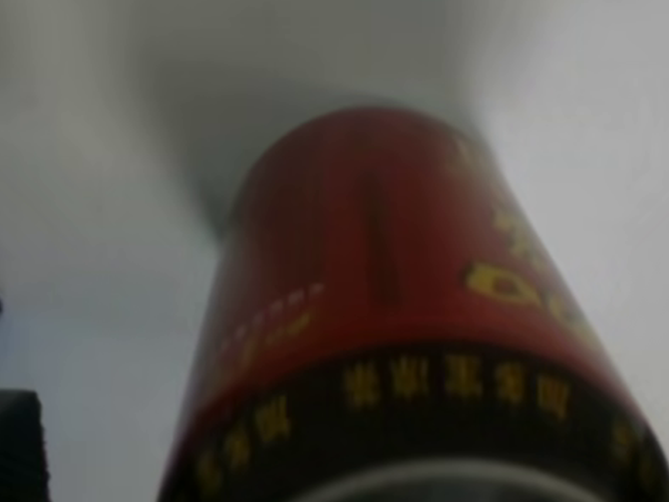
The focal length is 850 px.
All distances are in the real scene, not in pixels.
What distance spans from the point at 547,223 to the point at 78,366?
0.370 feet

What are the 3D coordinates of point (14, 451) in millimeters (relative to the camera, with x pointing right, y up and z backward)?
(-36, -23, -99)

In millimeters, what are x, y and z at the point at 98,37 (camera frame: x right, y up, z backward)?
(-47, 43, -172)

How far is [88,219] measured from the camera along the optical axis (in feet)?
0.61

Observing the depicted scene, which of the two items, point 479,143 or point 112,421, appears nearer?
point 479,143

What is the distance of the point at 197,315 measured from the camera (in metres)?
0.20

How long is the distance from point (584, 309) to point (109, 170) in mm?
112

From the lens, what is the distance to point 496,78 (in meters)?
0.18

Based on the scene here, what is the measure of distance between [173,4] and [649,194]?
0.11 metres

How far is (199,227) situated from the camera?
188mm

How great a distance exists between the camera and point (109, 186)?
7.25 inches

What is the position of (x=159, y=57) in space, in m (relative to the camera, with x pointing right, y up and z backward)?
(-0.035, 0.039, -0.174)

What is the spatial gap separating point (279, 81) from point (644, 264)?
93 mm

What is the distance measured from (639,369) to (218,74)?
121mm

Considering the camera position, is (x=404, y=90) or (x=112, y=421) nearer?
(x=404, y=90)

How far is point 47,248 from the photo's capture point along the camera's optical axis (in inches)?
7.45

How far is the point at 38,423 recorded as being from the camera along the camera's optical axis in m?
0.11

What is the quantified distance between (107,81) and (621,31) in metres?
0.10

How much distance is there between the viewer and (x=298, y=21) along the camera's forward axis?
0.563 feet

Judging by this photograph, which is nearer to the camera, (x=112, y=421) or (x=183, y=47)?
(x=183, y=47)

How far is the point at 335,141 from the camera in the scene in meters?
0.15
